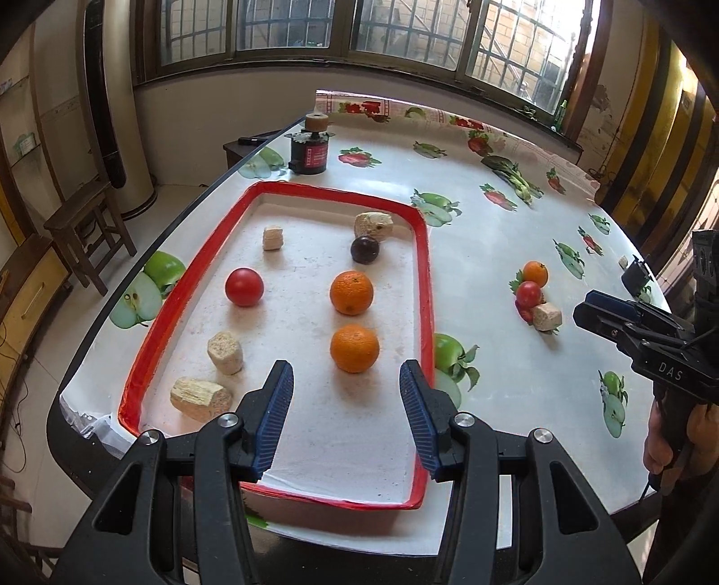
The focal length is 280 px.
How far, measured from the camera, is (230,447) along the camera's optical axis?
0.067 metres

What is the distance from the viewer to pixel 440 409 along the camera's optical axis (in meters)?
0.082

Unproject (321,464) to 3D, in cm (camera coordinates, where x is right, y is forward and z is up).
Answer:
(-1.6, 15.8, -11.1)

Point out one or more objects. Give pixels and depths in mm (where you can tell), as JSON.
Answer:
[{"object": "red-rimmed white tray", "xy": [426, 279], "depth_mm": 243}, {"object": "dark plum", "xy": [364, 250], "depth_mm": 264}, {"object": "stool", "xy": [78, 204]}, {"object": "red label", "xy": [309, 153], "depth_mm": 365}, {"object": "red tomato", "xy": [244, 287], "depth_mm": 213}]

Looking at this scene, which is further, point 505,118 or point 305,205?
point 505,118

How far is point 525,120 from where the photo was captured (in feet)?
3.207

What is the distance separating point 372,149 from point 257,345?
447 mm

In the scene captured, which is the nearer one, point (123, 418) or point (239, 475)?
point (239, 475)

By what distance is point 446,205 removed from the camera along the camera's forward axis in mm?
381

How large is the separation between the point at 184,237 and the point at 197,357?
0.446ft

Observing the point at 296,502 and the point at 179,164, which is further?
the point at 179,164

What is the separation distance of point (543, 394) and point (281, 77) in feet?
5.214

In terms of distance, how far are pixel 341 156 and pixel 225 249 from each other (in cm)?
29.5

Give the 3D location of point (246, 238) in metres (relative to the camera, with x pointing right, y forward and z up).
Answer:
(-0.107, 0.283, 0.061)

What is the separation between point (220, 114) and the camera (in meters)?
1.261

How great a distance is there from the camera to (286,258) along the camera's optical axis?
26.9 centimetres

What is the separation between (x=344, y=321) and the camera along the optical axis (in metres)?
0.232

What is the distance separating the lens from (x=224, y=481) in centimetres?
5.1
